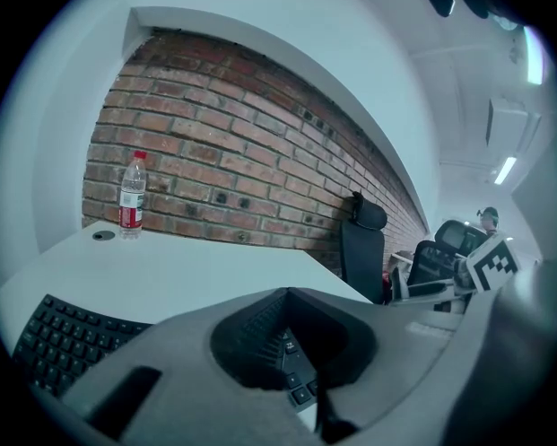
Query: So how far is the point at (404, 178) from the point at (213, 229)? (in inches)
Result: 51.5 inches
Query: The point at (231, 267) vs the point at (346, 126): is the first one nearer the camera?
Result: Yes
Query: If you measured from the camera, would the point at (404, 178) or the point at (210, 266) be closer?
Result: The point at (210, 266)
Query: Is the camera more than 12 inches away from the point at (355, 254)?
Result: Yes
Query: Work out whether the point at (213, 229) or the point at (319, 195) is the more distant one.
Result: The point at (319, 195)
